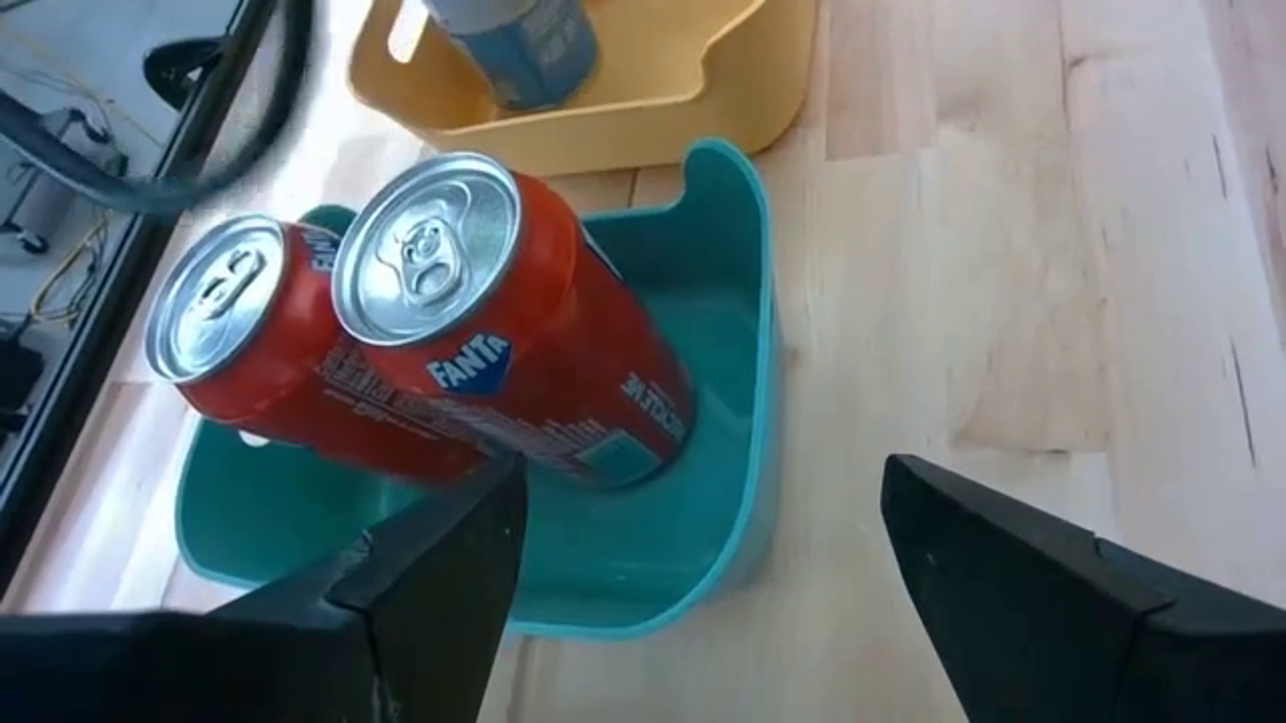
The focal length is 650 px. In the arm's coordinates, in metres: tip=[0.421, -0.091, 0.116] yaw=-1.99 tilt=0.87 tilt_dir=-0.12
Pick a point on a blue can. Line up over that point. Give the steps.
Blue can: pixel (529, 41)
Going straight down, the gripper lands at: (809, 587)
Offset right in the image ≈ -0.091 m
Offset up in the image ≈ 0.240 m
Image right, in the arm's axes = (cos(yaw), sin(yaw)) = (cos(-1.99), sin(-1.99)) = (-0.407, -0.913)
Image up, in the arm's axes = (-sin(yaw), cos(yaw)) = (0.913, -0.407)
Move = offset right * image right + offset up * image up = -0.091 * (-0.407, -0.913) + 0.240 * (0.913, -0.407) = (0.256, -0.015) m
New position = tip + move = (0.421, -0.091) + (0.256, -0.015) = (0.677, -0.106) m
Length of the move = sqrt(0.256^2 + (-0.015)^2) = 0.256 m
Lined up before moving (within 0.02 m)? 0.256 >= 0.02, so no
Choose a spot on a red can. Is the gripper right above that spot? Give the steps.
Red can: pixel (497, 320)
Going straight down, the gripper lands at: (809, 587)
Offset right in the image ≈ -0.048 m
Offset up in the image ≈ 0.044 m
Image right, in the arm's axes = (cos(yaw), sin(yaw)) = (cos(-1.99), sin(-1.99)) = (-0.407, -0.913)
Image up, in the arm's axes = (-sin(yaw), cos(yaw)) = (0.913, -0.407)
Move = offset right * image right + offset up * image up = -0.048 * (-0.407, -0.913) + 0.044 * (0.913, -0.407) = (0.060, 0.026) m
New position = tip + move = (0.421, -0.091) + (0.060, 0.026) = (0.481, -0.065) m
Length of the move = sqrt(0.060^2 + 0.026^2) = 0.065 m
Lined up (within 0.02 m)? 0.065 >= 0.02, so no
